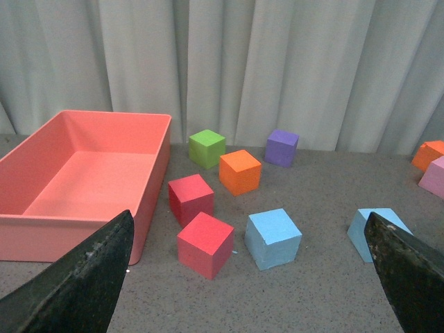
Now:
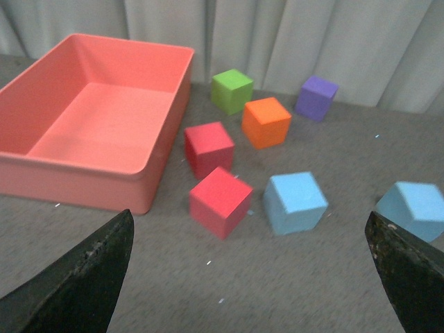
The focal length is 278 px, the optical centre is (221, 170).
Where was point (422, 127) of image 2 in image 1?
[376, 163]
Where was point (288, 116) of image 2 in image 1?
[259, 163]
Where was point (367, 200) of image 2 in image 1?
[338, 230]
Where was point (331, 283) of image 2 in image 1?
[316, 308]
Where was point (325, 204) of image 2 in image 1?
[299, 234]
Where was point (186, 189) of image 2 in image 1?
[173, 237]
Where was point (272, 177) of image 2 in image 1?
[250, 216]
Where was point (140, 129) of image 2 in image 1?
[126, 188]
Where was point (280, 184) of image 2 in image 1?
[258, 221]
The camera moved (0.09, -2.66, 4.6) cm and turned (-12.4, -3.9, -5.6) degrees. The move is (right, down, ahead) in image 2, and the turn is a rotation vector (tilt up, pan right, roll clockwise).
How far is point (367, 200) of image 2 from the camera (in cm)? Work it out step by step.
Same point in image 1: (338, 230)
Lens distortion: small
Without the rotation = (338, 230) rotated by (12.4, 3.9, 5.6) degrees = (354, 182)
Disparity in y = 182 - 200 = -18 px
Pixels from centre = 182 - 170 = 12 px
Depth = (focal length * move down - pixels from centre * move ahead) / disparity = (278 * (-2.66) - 12 * 4.6) / (-18) = (-739.48 - 55.2) / (-18) = -794.68 / (-18) = 44.1 cm
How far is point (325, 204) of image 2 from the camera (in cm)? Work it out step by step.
Same point in image 1: (299, 234)
Lens distortion: small
Without the rotation = (299, 234) rotated by (12.4, 3.9, 5.6) degrees = (314, 182)
Disparity in y = 182 - 204 = -22 px
Pixels from centre = 182 - 170 = 12 px
Depth = (focal length * move down - pixels from centre * move ahead) / disparity = (278 * (-2.66) - 12 * 4.6) / (-22) = (-739.48 - 55.2) / (-22) = -794.68 / (-22) = 36.1 cm
